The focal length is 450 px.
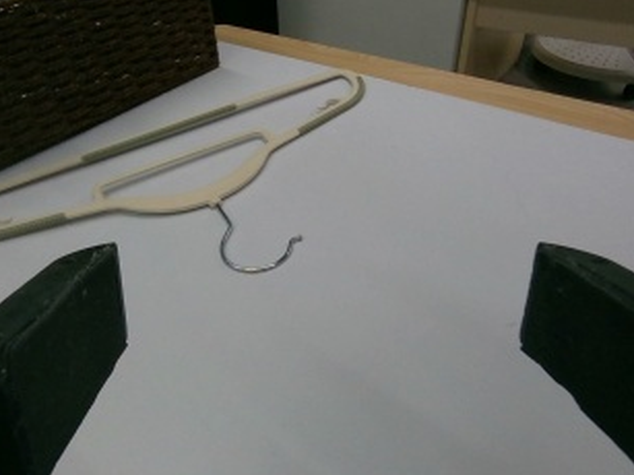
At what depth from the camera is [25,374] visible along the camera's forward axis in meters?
0.060

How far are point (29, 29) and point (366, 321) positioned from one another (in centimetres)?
35.7

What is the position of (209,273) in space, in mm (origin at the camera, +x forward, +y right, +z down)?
(276, -67, 23)

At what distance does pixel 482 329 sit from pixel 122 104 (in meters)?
0.391

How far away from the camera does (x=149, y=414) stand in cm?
21.0

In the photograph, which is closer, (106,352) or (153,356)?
(106,352)

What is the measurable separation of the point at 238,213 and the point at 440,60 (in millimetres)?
1380

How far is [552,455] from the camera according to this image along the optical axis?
7.58 inches

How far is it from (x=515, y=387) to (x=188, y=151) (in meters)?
0.295

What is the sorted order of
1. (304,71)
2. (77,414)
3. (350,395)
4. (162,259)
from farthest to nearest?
(304,71) > (162,259) > (350,395) > (77,414)

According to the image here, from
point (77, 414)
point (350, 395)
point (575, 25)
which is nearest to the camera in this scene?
point (77, 414)

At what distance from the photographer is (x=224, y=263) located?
28.2 centimetres

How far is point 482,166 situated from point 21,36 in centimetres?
38.3

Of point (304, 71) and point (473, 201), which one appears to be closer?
point (473, 201)

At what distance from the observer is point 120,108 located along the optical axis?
438 millimetres

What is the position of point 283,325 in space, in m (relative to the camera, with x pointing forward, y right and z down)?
(0.246, -0.019, 0.048)

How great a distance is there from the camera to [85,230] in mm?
312

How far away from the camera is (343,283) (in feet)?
0.874

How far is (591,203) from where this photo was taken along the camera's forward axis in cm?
30.9

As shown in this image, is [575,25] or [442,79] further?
[575,25]

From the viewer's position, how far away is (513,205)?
12.28 inches

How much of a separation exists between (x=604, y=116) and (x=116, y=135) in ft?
1.490

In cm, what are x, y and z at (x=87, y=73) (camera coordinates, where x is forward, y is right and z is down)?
(40.0, -21.4, -15.3)
